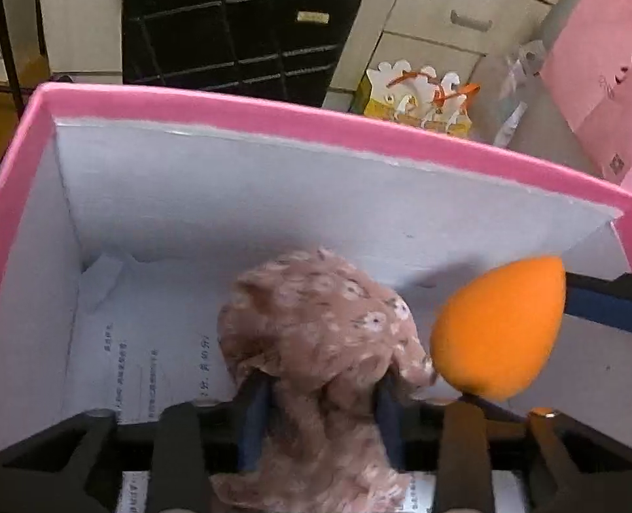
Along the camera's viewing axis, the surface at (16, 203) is 9.6 centimeters out.
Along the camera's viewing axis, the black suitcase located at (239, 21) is 62.5 centimeters out.
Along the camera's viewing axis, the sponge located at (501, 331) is 13.9 centimeters out.
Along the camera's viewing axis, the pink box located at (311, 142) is 13.0 centimeters out.
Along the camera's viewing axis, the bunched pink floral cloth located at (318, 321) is 13.9 centimeters out.
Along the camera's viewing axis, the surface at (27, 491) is 5.8 centimeters out.
